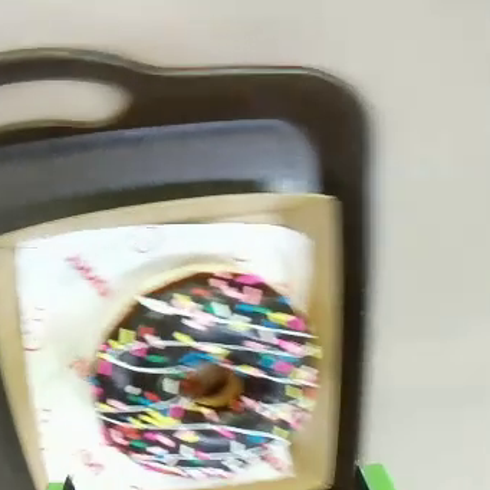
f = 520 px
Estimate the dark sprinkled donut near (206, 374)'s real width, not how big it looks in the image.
Looks like 3.6 inches.
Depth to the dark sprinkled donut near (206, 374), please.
The camera is 7.9 inches from the dark sprinkled donut near (206, 374).
